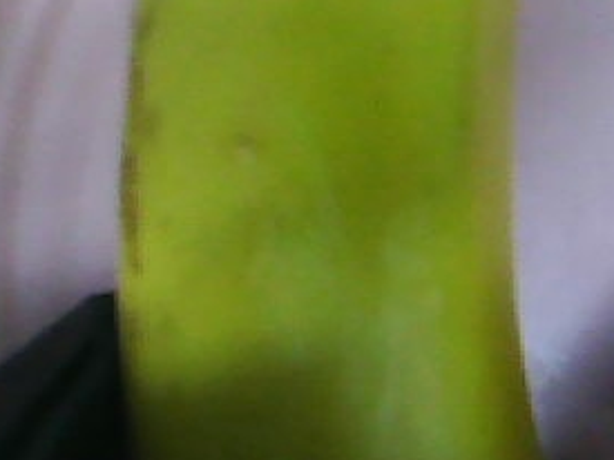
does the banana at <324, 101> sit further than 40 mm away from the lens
Yes
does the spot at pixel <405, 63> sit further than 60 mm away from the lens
Yes
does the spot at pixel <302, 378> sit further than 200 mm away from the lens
No
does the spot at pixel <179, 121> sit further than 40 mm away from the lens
Yes
